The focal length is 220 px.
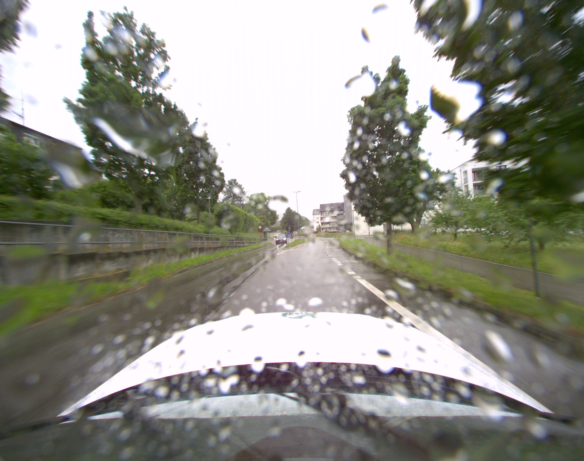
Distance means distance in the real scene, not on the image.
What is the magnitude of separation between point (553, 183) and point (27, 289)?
11484 mm

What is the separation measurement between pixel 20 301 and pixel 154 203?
19.0m

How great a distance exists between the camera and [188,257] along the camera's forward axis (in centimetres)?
1294

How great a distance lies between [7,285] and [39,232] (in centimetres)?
340

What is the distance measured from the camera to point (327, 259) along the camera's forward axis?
12.1m

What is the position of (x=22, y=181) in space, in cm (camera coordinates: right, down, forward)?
(-1449, -249, 1159)

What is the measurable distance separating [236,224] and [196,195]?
9.22 meters

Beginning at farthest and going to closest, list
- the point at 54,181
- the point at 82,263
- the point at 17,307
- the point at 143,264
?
the point at 54,181 → the point at 143,264 → the point at 82,263 → the point at 17,307

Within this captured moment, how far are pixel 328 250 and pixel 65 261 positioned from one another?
585 inches

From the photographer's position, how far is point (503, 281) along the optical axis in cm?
1134

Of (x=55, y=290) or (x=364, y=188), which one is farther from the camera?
(x=364, y=188)

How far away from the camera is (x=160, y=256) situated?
1058 cm

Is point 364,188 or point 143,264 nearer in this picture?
point 143,264

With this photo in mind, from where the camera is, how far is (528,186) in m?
3.65

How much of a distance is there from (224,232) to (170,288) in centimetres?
1598

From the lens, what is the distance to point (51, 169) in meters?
13.1

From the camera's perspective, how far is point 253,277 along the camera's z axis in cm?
765

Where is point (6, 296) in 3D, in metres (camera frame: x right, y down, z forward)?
(-6.41, 1.48, 4.84)

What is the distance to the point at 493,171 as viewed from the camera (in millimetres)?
4822

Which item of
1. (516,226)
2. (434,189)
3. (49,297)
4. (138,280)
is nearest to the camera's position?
(49,297)

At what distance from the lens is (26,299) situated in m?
4.70

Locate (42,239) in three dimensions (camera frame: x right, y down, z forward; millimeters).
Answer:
(-8938, 347, 7707)

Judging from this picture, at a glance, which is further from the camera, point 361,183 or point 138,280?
point 361,183
